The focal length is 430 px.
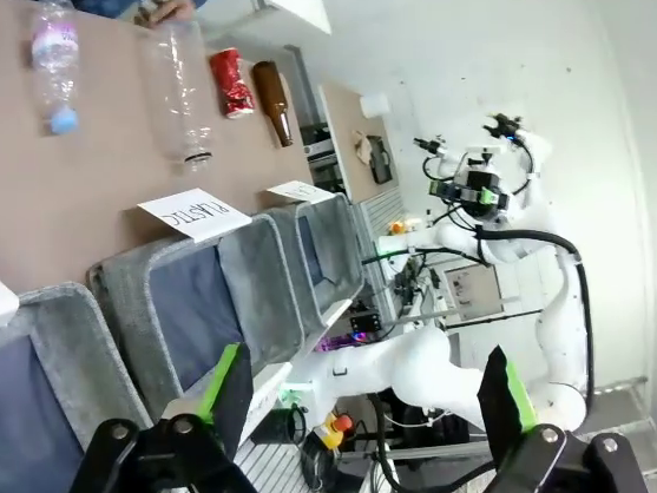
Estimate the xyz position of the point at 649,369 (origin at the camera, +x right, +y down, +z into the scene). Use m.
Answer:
(2.887, 1.101, 2.974)

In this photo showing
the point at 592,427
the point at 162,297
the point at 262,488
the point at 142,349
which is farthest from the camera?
the point at 592,427

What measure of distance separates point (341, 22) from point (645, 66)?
93.17 inches

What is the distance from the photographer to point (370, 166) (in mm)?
2211

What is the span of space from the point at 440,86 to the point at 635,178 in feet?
5.660

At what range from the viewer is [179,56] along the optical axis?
65.0 centimetres

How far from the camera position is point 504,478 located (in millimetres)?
82

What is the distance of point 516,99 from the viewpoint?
2.924 m

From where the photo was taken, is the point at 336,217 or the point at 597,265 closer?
the point at 336,217

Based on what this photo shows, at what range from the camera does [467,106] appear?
3.081 meters

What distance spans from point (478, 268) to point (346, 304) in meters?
2.128

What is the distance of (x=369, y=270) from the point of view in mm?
2023

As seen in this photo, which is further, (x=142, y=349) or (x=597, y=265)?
(x=597, y=265)

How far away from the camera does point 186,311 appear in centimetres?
56.2

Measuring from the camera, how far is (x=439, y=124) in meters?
3.204

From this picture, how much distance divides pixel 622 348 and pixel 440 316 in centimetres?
206.7

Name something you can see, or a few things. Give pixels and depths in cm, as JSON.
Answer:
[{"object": "red can", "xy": [229, 81], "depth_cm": 72.6}]

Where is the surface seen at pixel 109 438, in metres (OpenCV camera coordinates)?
(-0.057, 0.049, 0.092)
